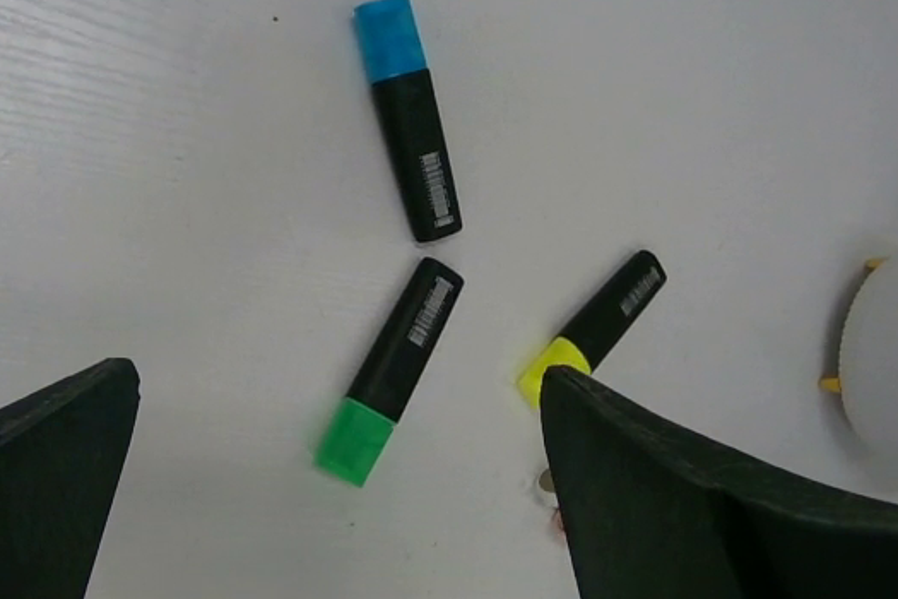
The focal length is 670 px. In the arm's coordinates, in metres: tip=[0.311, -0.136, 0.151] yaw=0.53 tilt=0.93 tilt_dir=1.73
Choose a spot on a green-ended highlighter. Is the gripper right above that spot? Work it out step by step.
Green-ended highlighter: at (384, 387)
Spot straight below the gripper: (199, 329)
Offset right in the picture ≈ 0.076 m
Offset up in the picture ≈ -0.026 m
Picture right, in the arm's axes = (cos(yaw), sin(yaw)) = (cos(0.53), sin(0.53)) = (0.863, 0.506)
Picture up, in the arm's axes = (-sin(yaw), cos(yaw)) = (-0.506, 0.863)
Move = offset right * picture right + offset up * picture up = 0.076 * (0.863, 0.506) + (-0.026) * (-0.506, 0.863) = (0.079, 0.016) m
Target = tip + move = (0.311, -0.136) + (0.079, 0.016) = (0.390, -0.120) m
Distance to move = sqrt(0.079^2 + 0.016^2) = 0.081 m
Lined up (within 0.02 m)? 0.081 >= 0.02, so no
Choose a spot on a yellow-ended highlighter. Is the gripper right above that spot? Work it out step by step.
Yellow-ended highlighter: at (592, 332)
Spot straight below the gripper: (199, 329)
Offset right in the picture ≈ 0.192 m
Offset up in the picture ≈ -0.006 m
Picture right, in the arm's axes = (cos(yaw), sin(yaw)) = (cos(0.53), sin(0.53)) = (0.863, 0.506)
Picture up, in the arm's axes = (-sin(yaw), cos(yaw)) = (-0.506, 0.863)
Move = offset right * picture right + offset up * picture up = 0.192 * (0.863, 0.506) + (-0.006) * (-0.506, 0.863) = (0.169, 0.092) m
Target = tip + move = (0.311, -0.136) + (0.169, 0.092) = (0.480, -0.044) m
Distance to move = sqrt(0.169^2 + 0.092^2) = 0.192 m
Lined up (within 0.02 m)? 0.192 >= 0.02, so no
